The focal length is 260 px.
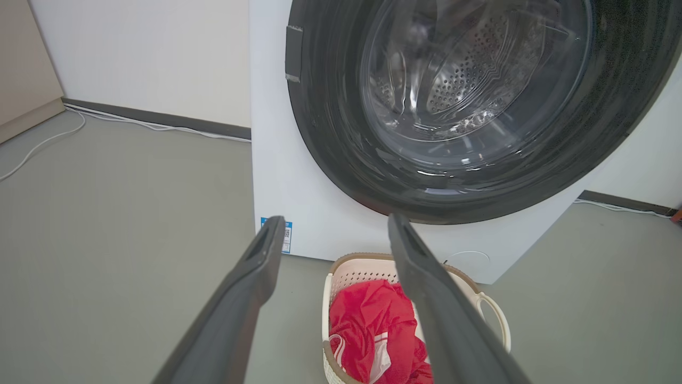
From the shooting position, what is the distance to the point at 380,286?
53.7 centimetres

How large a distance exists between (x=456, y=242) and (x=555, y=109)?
302 mm

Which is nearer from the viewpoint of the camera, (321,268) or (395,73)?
(395,73)

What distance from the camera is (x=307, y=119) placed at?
1.393ft

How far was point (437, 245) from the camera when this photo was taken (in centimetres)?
57.5

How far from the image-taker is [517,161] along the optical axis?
0.444 meters

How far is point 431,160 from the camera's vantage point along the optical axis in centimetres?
46.9

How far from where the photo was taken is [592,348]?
0.644 m

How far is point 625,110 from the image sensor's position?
346 millimetres

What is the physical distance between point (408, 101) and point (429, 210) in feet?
0.656

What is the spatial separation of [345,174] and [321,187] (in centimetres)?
7.1

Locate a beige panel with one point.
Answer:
(21, 64)

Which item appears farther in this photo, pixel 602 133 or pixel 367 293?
pixel 367 293

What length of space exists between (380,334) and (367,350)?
4.2 centimetres

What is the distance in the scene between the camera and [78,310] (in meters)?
0.458

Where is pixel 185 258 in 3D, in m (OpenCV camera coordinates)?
(-0.352, 0.127, 0.586)

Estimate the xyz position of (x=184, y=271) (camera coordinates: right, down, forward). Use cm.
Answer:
(-34.2, 15.0, 56.4)
